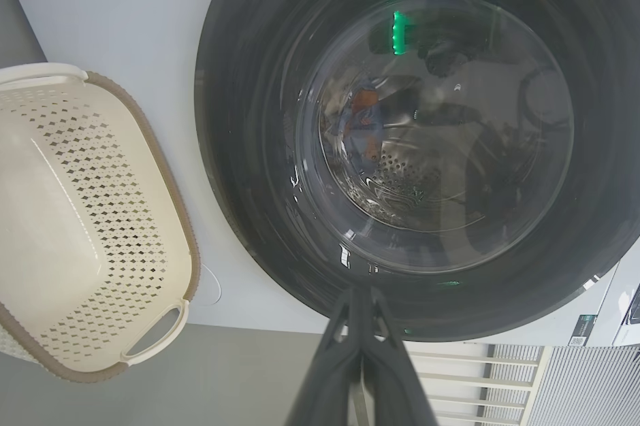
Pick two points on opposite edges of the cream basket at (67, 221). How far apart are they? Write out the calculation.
Real span ≈ 29.1 cm
Opposite edges: (67, 64), (67, 378)
Span in pixels = 378 − 64 = 314 px
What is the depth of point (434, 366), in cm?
159.7
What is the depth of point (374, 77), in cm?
34.2
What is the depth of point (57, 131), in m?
0.353
